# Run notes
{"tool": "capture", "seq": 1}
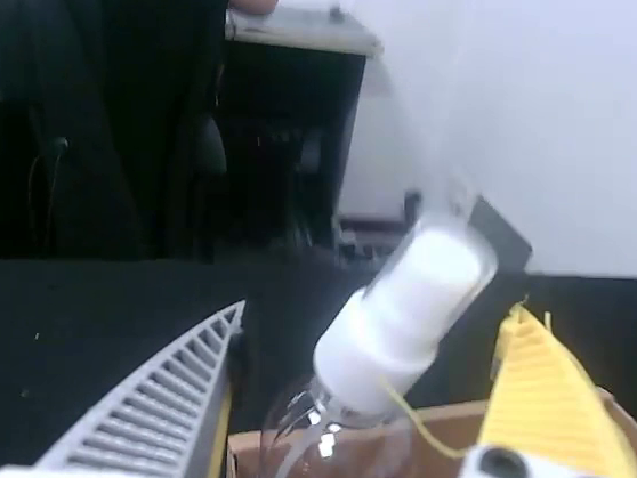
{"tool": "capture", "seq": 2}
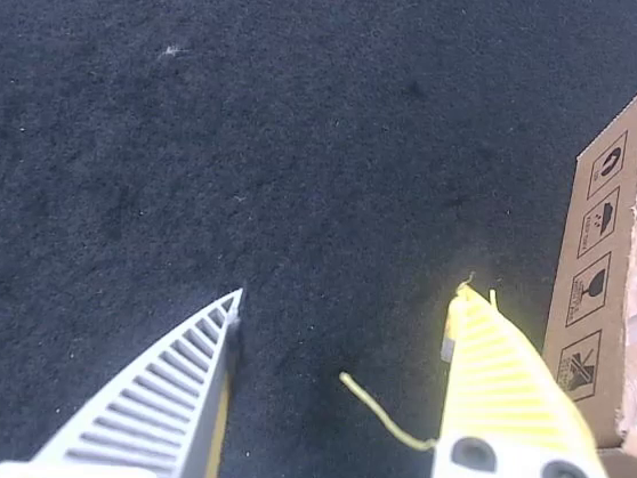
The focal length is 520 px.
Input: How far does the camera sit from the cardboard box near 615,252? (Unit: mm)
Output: 178
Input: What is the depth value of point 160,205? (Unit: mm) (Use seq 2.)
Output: 208
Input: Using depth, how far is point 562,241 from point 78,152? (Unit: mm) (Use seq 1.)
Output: 922
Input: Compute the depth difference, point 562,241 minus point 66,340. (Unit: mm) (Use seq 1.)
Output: 782
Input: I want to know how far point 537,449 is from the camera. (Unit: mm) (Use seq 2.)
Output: 82
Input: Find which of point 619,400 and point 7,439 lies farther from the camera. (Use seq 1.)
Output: point 619,400
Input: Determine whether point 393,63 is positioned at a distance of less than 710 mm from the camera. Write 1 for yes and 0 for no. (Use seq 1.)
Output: 0
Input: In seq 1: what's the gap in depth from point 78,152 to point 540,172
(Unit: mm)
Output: 642
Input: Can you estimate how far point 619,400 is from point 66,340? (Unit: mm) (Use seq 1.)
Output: 311
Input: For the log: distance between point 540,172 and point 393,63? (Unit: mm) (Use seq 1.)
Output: 615
